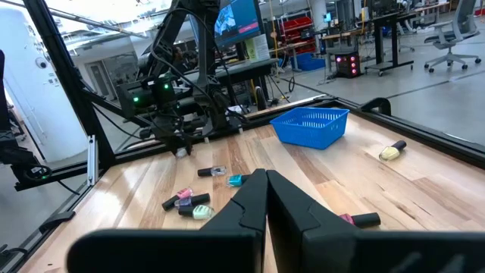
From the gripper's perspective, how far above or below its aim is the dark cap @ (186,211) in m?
0.206 m down
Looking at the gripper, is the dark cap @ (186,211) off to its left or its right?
left
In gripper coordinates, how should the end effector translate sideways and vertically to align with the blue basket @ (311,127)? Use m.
0.127 m right, 0.103 m down
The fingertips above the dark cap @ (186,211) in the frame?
yes
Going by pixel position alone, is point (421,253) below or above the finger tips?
below
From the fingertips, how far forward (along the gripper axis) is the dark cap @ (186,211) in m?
0.246 m
